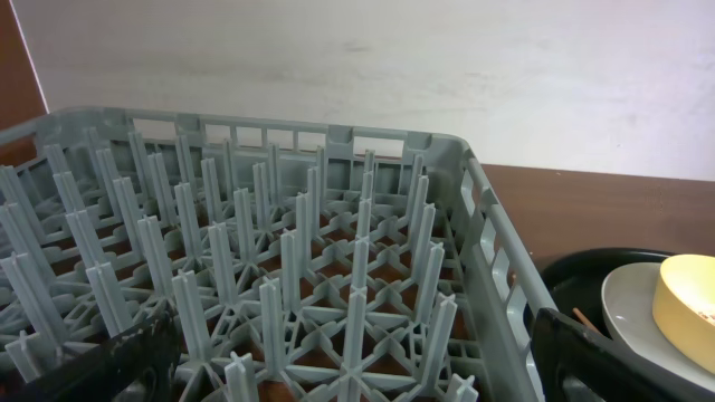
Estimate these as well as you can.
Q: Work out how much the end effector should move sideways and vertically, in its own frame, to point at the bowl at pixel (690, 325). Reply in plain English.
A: The sideways and vertical offset from the gripper's axis to the bowl at pixel (690, 325) is 25.7 cm to the right and 13.6 cm down.
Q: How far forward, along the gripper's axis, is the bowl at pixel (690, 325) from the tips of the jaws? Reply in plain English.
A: The approach depth from the fingertips to the bowl at pixel (690, 325) is about 13.7 cm.
